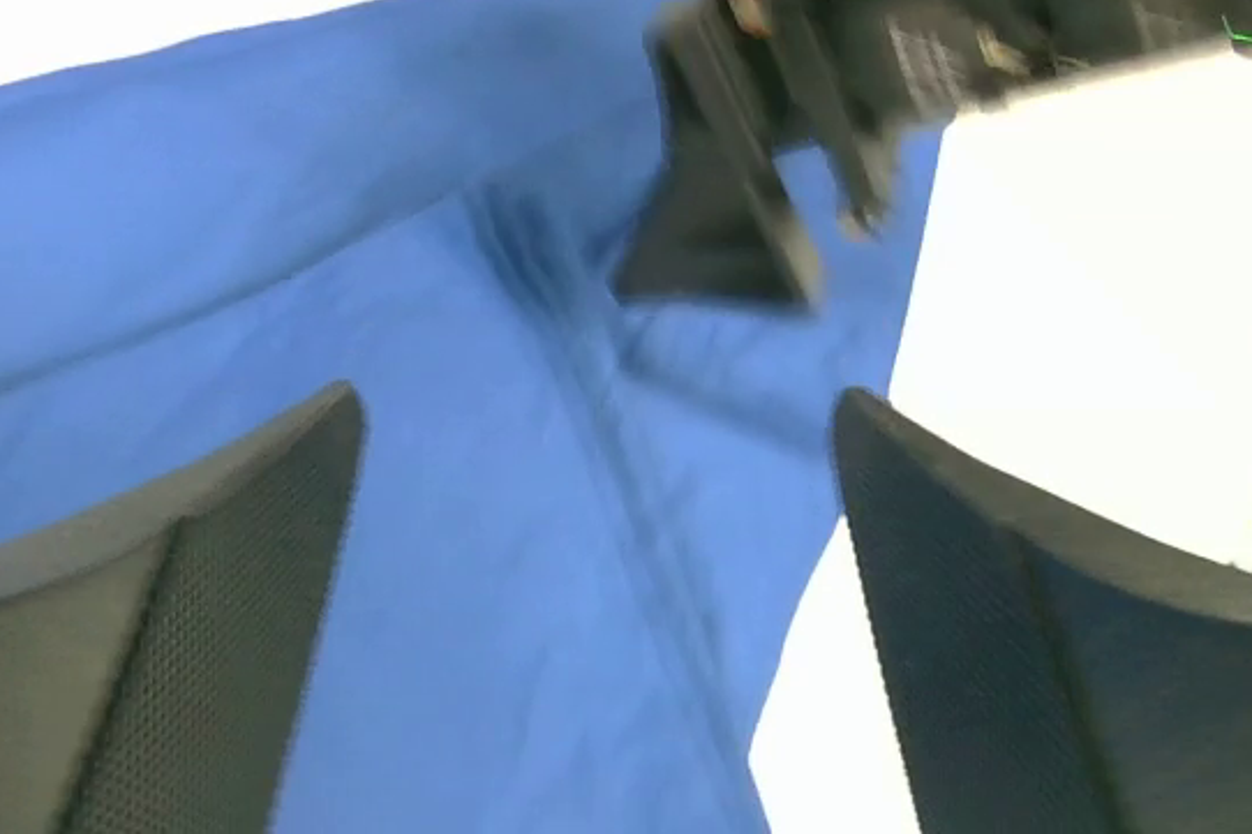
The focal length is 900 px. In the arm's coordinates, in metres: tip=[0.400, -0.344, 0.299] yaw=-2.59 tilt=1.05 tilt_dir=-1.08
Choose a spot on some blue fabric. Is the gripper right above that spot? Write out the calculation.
Blue fabric: at (121, 257)
Spot straight below the gripper: (533, 436)
Error right in the picture ≈ -0.189 m
Error up in the picture ≈ 0.078 m
Picture right, in the arm's axes = (cos(yaw), sin(yaw)) = (cos(-2.59), sin(-2.59)) = (-0.852, -0.524)
Picture up, in the arm's axes = (-sin(yaw), cos(yaw)) = (0.524, -0.852)
Move = error right * picture right + error up * picture up = -0.189 * (-0.852, -0.524) + 0.078 * (0.524, -0.852) = (0.202, 0.033) m
Target = tip + move = (0.400, -0.344) + (0.202, 0.033) = (0.602, -0.311) m
Length of the move = sqrt(0.202^2 + 0.033^2) = 0.205 m
Lined up (within 0.02 m)? 0.205 >= 0.02, so no
